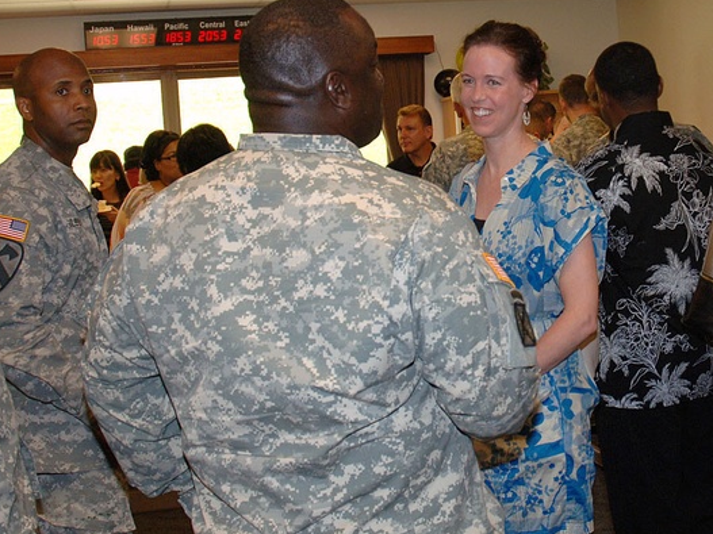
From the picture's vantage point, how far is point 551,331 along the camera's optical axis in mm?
2116

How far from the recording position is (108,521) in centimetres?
253

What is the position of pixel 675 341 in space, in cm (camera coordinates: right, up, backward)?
(83, -19, -256)

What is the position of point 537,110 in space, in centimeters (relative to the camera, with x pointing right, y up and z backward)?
(101, 87, -547)

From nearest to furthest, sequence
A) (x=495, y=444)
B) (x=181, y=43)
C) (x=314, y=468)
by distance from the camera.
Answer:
(x=314, y=468), (x=495, y=444), (x=181, y=43)

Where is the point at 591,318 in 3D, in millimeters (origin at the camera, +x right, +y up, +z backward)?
(509, -111, -2132)

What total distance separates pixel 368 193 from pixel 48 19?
299 inches

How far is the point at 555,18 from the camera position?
901 centimetres

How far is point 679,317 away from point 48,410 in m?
1.62

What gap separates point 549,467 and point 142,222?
115cm

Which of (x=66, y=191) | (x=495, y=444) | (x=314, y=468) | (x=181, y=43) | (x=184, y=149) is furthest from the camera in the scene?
(x=181, y=43)

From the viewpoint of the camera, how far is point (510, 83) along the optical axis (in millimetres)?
2277

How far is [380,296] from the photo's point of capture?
52.6 inches

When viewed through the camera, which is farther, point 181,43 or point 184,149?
point 181,43

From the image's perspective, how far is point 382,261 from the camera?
4.38 feet

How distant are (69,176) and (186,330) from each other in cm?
134

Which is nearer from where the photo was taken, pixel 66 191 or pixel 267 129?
pixel 267 129

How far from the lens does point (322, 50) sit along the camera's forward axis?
1402 mm

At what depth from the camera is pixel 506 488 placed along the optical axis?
2187 mm

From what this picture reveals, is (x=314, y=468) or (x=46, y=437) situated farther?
(x=46, y=437)

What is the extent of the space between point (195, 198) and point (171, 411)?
0.39 metres

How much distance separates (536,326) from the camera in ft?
7.15

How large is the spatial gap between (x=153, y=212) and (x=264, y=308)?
0.76ft
